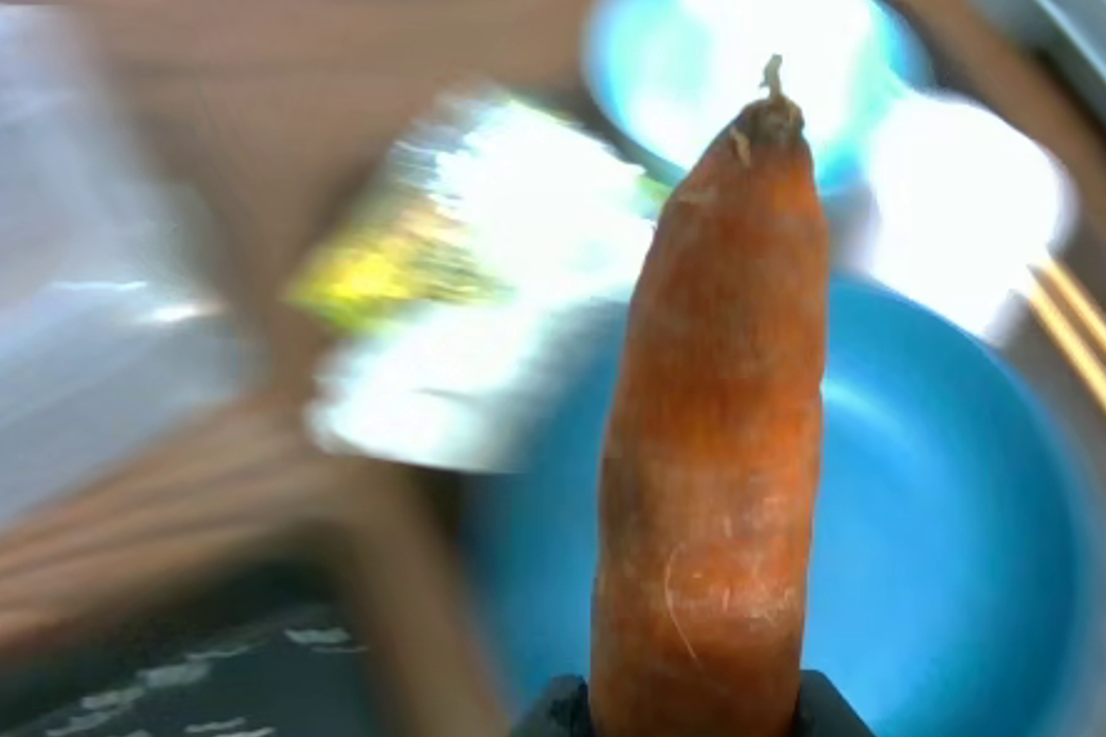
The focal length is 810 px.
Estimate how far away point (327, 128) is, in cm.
37.2
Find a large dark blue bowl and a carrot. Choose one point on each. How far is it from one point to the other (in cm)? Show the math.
Large dark blue bowl: at (955, 578), depth ≈ 30.5 cm
Carrot: at (711, 441), depth ≈ 7.1 cm
Offset across the image ≈ 11.6 cm
Depth offset = 30.5 - 7.1 = 23.4 cm
Straight-line distance = √(offset across the image² + depth offset²) = √(11.6² + 23.4²) = 26.1 cm
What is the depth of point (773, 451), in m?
0.072
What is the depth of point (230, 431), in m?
0.325
